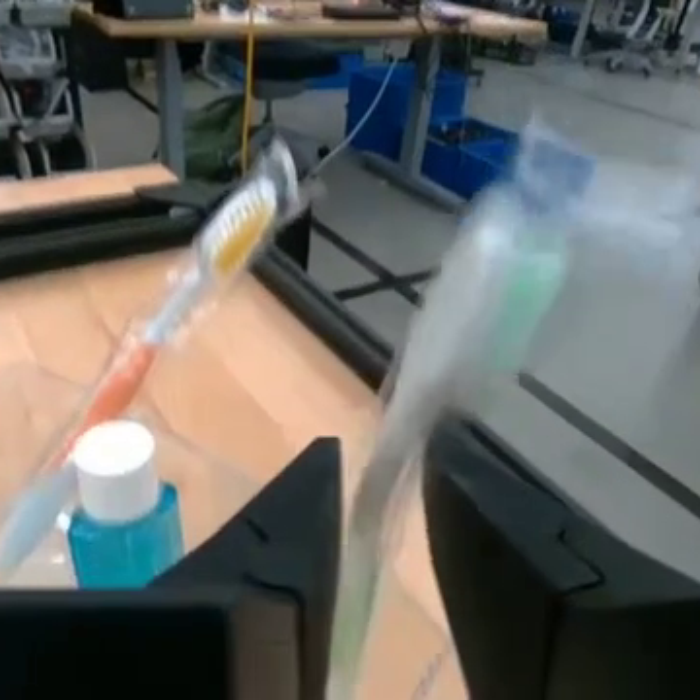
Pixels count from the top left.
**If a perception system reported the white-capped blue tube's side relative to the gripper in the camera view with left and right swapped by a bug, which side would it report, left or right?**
right

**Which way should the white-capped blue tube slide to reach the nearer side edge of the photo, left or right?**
left

